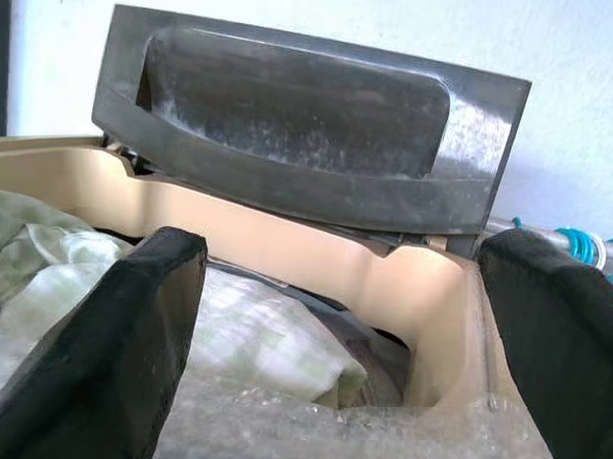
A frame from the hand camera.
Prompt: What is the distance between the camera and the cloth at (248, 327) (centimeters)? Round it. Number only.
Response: 26

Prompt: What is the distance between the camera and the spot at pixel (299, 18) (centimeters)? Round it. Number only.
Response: 53

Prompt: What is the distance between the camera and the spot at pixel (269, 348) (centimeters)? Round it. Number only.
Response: 25

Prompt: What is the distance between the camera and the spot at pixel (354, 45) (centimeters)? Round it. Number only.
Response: 37

